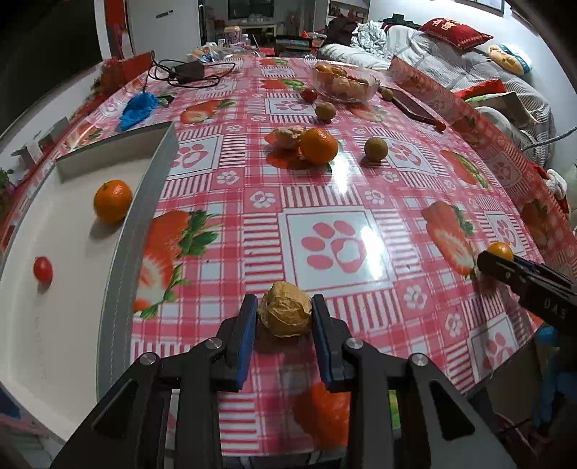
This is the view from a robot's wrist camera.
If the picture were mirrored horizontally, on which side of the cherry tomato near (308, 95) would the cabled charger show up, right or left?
right

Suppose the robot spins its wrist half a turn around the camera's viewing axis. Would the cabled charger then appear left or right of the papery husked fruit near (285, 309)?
right

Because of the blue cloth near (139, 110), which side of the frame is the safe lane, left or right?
right

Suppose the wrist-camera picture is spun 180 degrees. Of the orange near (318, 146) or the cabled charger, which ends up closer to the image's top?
the orange

